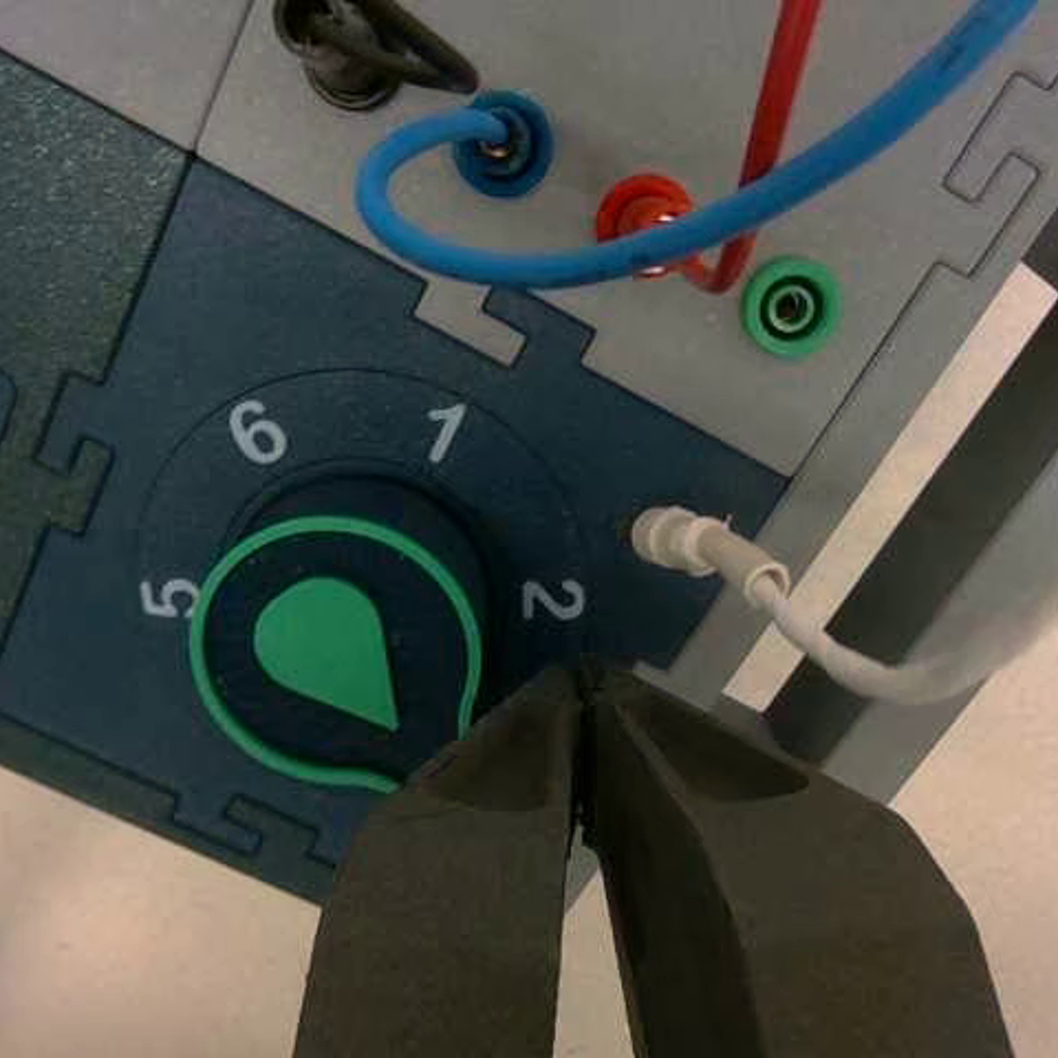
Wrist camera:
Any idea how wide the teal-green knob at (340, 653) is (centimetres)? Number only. 4.1
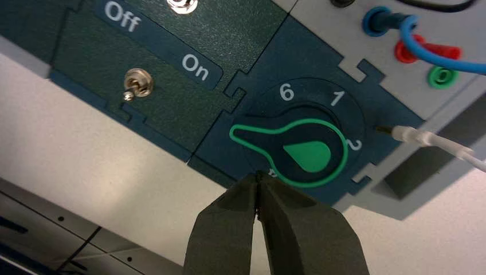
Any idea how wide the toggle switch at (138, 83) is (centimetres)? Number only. 1.6
